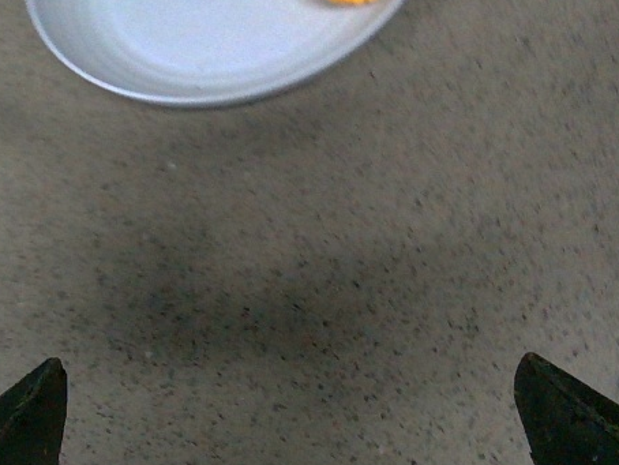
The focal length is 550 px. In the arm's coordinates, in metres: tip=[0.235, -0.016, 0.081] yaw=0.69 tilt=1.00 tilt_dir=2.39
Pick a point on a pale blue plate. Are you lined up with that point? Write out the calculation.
Pale blue plate: pixel (203, 10)
Where the gripper would land if lowered straight down: (328, 451)
Gap right in the image: about -0.052 m
Gap up in the image: about 0.227 m
Image right, in the arm's axes = (cos(yaw), sin(yaw)) = (cos(0.69), sin(0.69)) = (0.771, 0.637)
Image up, in the arm's axes = (-sin(yaw), cos(yaw)) = (-0.637, 0.771)
Move = gap right * image right + gap up * image up = -0.052 * (0.771, 0.637) + 0.227 * (-0.637, 0.771) = (-0.185, 0.142) m
New position = tip + move = (0.235, -0.016) + (-0.185, 0.142) = (0.050, 0.126) m
Length of the move = sqrt((-0.185)^2 + 0.142^2) = 0.233 m
Lined up (within 0.02 m)? 0.233 >= 0.02, so no
